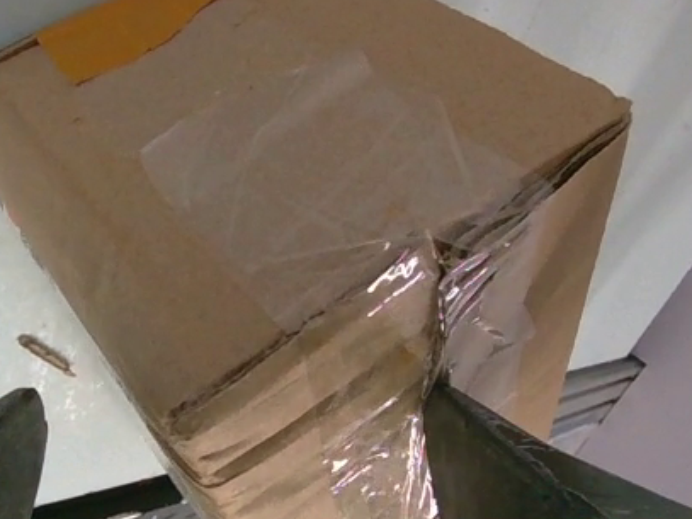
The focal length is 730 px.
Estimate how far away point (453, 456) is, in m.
0.129
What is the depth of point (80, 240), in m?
0.135
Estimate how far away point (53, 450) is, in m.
0.278
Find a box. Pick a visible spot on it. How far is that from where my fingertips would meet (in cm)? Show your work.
Where the fingertips would meet: pixel (232, 402), depth ≈ 14.9 cm
Box: pixel (262, 142), depth ≈ 13.7 cm
Ahead = object depth - fingertip depth = 13.7 - 14.9 = -1.2 cm
Right of the fingertips ≈ 0.6 cm
Down from the fingertips ≈ -5.0 cm
Total distance = √(ahead² + right² + down²) = √((-1.2)² + 0.6² + (-5.0)²) = 5.2 cm
